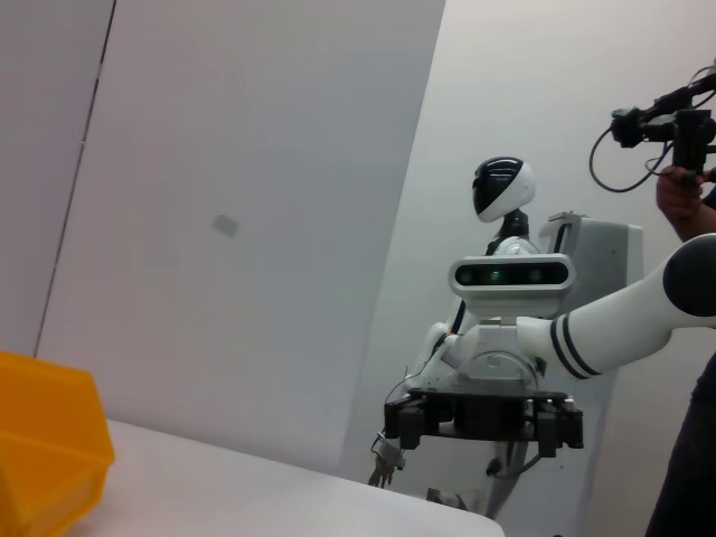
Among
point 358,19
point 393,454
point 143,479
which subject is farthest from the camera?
point 393,454

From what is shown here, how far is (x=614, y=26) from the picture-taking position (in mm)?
2592

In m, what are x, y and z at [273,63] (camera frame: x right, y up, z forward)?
(-0.097, 0.261, 0.857)

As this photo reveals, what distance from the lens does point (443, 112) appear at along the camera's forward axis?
2.627 metres

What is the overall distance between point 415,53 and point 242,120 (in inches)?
9.12

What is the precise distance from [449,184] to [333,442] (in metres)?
1.899

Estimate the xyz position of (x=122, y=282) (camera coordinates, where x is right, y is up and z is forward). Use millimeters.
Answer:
(-291, -14, 874)

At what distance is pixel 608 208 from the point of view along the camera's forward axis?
2.613 metres

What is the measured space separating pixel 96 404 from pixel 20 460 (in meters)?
0.073

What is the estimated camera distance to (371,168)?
0.852m

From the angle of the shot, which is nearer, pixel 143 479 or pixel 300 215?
pixel 143 479

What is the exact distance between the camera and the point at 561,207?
261.7 centimetres

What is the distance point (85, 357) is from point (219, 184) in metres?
0.281

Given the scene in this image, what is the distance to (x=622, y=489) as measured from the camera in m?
2.599

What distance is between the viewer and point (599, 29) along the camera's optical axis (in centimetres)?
259.3

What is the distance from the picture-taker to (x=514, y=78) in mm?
2603

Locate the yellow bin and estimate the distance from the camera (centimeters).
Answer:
[45, 454], 54.5 centimeters

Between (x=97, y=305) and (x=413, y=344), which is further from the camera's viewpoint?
(x=413, y=344)
